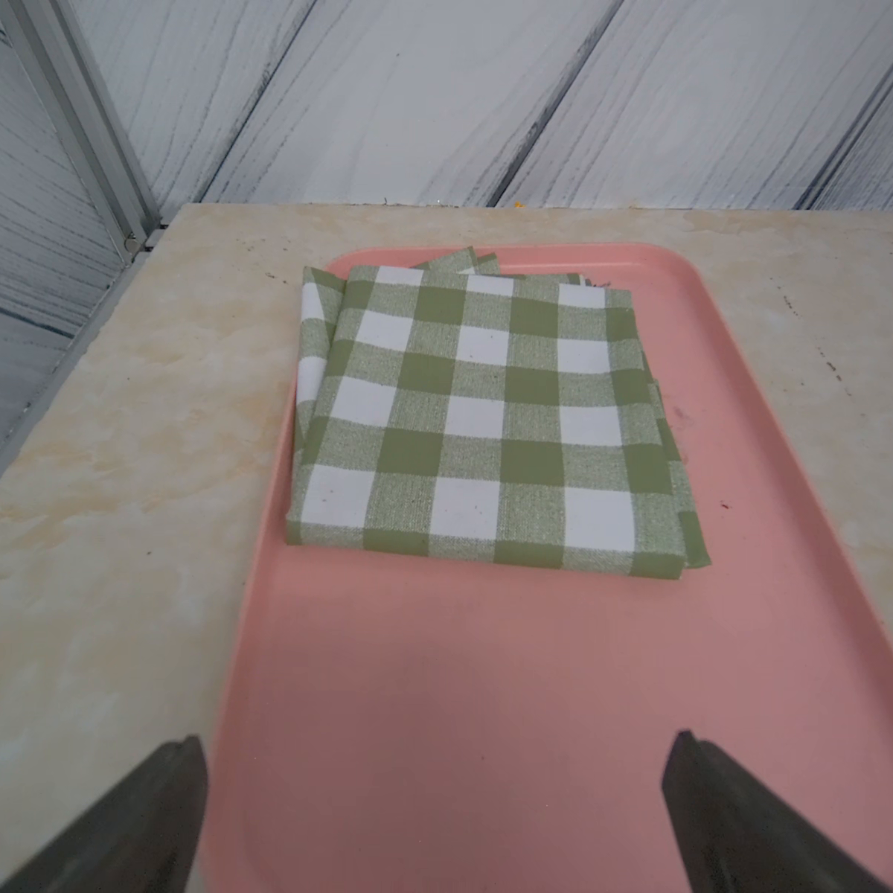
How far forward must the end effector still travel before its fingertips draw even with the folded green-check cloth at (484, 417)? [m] Estimated 0.13 m.
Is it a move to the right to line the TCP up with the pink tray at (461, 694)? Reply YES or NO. YES
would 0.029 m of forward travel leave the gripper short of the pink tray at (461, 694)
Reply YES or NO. YES
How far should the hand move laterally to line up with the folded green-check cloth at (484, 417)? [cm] Approximately 3 cm to the right.
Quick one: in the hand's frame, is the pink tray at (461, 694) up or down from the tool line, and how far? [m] It's 0.05 m down in the gripper's frame.
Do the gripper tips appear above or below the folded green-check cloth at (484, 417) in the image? The gripper tips appear below the folded green-check cloth at (484, 417) in the image.
